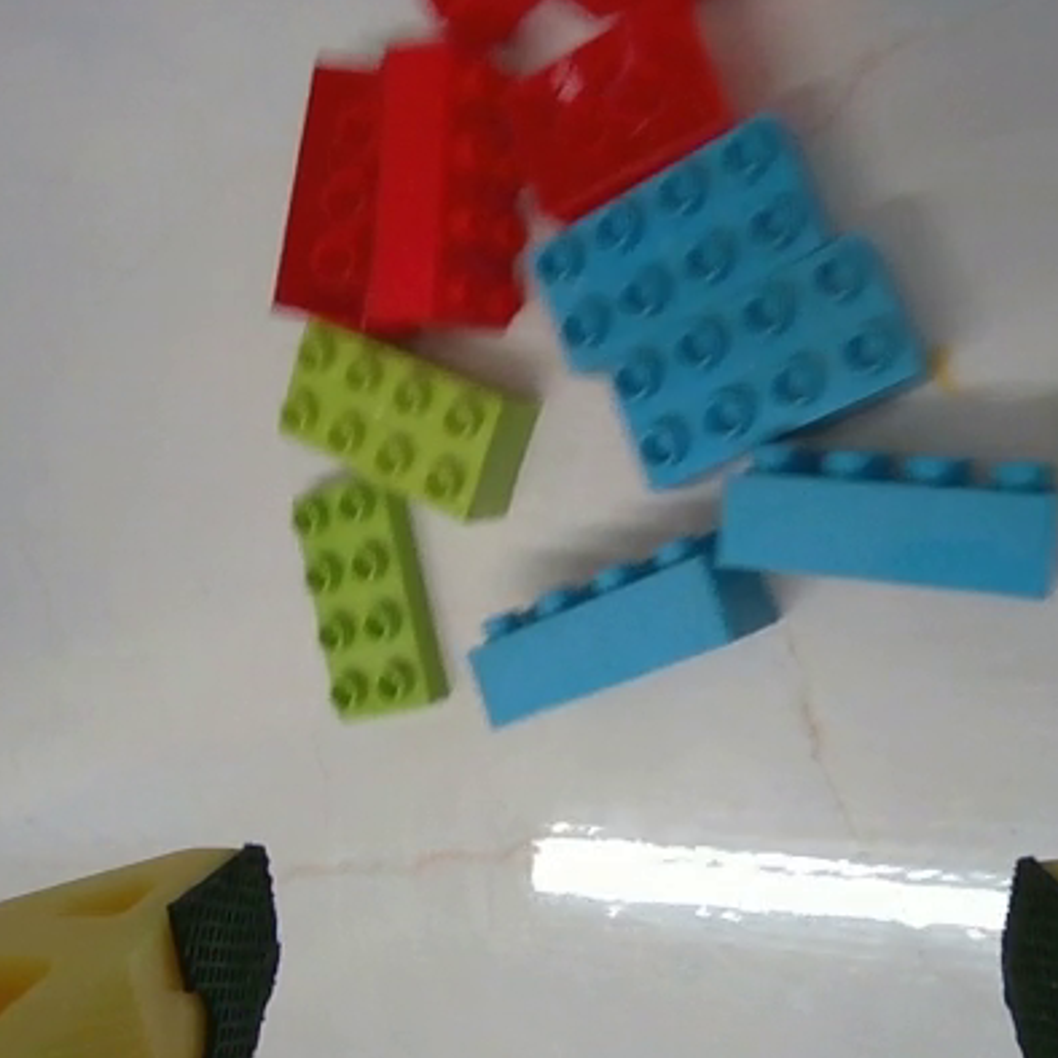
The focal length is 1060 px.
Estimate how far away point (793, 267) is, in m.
0.22
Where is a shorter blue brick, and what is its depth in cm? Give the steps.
Pixel: (624, 632)
Edges: (602, 588), (639, 675)
Apparent size = √((639 - 602)² + (675 - 588)²) = 95 px
Real size ≈ 2.0 cm
Distance = focal length · real size / apparent size = 1060 · 2.0 / 95 = 22.3 cm
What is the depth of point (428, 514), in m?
0.28
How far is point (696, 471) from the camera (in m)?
0.23
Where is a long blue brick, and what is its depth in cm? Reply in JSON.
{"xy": [892, 524], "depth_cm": 19.9}
